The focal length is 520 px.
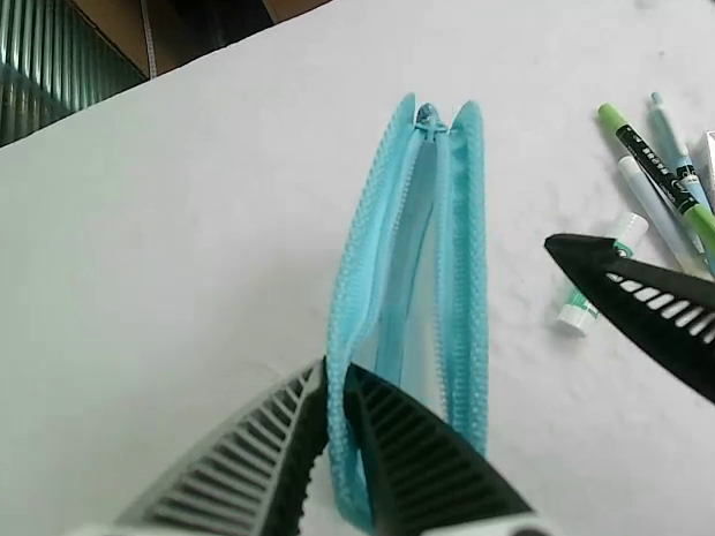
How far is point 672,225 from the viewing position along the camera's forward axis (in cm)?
32.6

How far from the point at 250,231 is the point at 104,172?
18.4 cm

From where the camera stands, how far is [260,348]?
0.37 meters

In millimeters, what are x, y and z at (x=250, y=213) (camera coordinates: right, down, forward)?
(-87, -44, 425)

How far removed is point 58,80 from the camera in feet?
3.31

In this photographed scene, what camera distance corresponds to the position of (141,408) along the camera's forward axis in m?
0.37

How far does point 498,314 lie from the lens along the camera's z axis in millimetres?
341

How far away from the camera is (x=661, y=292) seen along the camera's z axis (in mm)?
132

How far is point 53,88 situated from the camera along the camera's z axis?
3.262 ft

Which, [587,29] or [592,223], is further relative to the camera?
[587,29]

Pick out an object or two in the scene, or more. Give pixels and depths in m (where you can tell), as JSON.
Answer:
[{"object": "blue pen", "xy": [674, 141], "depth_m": 0.346}, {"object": "green marker", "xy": [665, 181], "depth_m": 0.329}, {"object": "white stick", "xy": [578, 315], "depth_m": 0.313}, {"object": "light blue mesh pouch", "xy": [412, 256]}]

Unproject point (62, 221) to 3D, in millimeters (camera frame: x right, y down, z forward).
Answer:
(-272, -43, 485)

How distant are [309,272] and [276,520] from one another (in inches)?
12.04

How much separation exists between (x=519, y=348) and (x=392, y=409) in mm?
237

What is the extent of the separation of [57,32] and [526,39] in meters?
0.98

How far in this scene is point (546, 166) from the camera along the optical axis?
37.5 cm

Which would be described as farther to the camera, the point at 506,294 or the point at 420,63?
the point at 420,63

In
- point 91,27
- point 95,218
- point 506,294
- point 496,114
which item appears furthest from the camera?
point 91,27
